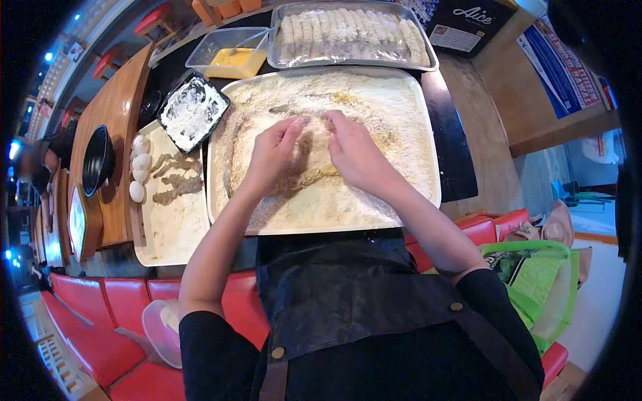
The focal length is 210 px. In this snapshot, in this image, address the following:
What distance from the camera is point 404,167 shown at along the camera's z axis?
0.32 m

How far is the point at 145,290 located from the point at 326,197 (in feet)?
2.93

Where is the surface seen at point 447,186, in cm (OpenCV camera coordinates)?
(23.7, -4.9, 32.3)

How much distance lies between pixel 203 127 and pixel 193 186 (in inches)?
4.71

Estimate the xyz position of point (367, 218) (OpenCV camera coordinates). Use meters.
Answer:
(0.078, 0.009, 0.322)

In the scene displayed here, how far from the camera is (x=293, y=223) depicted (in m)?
0.33

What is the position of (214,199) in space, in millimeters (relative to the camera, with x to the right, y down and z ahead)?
(-196, -24, 348)

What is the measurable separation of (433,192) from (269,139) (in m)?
0.28

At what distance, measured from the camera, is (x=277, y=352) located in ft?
0.60

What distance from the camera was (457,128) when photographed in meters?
0.32

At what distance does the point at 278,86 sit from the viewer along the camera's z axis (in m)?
0.33

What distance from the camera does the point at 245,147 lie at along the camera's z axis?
34.4 centimetres

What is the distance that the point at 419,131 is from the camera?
32.2 cm

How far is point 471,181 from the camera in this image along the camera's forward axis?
1.061 ft

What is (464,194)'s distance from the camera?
12.76 inches
